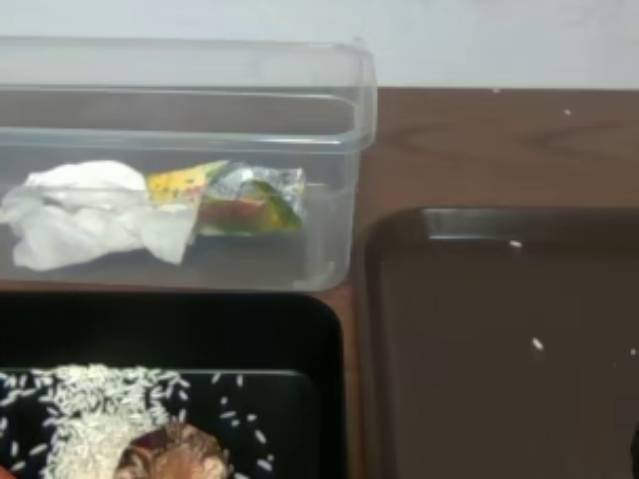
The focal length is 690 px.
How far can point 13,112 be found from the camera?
0.448 m

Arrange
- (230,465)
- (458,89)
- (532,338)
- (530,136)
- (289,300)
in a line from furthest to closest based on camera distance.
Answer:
(458,89) > (530,136) > (532,338) > (289,300) > (230,465)

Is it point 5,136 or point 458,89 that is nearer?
point 5,136

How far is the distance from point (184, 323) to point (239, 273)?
0.061m

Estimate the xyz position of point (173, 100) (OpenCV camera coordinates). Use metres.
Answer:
(-0.094, -0.090, 0.436)

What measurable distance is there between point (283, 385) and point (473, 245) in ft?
0.510

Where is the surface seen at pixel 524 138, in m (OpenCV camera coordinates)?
(0.160, -0.079, 0.533)

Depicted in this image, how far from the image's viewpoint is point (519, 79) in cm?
61.3

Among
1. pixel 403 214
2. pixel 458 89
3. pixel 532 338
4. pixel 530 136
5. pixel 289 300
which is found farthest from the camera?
pixel 458 89

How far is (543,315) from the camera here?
14.18 inches

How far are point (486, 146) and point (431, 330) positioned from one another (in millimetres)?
218

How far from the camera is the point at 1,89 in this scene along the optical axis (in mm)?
444

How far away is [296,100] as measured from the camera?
0.424m

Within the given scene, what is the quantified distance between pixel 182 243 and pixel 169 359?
0.070m

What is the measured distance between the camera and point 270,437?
29.7cm

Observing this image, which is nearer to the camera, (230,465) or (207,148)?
(230,465)

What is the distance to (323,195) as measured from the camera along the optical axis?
344mm

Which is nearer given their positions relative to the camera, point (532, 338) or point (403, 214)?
point (532, 338)

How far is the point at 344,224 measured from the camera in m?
0.358

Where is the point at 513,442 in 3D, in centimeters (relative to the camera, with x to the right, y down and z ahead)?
(8.2, 8.6, 29.5)

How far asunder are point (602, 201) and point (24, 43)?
39.9 centimetres

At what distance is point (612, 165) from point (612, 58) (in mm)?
156

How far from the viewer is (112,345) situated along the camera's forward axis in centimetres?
32.4
